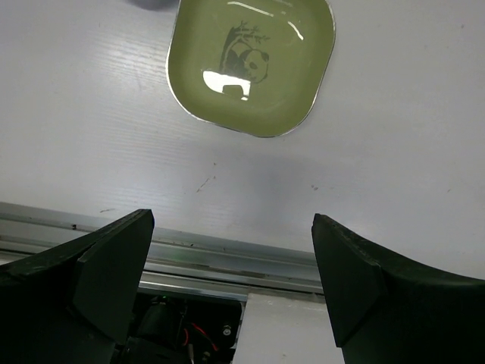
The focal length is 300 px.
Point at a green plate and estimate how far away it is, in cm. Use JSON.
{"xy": [248, 60], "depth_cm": 30.2}
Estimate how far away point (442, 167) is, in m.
0.34
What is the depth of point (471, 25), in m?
0.30
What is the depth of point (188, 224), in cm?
35.3
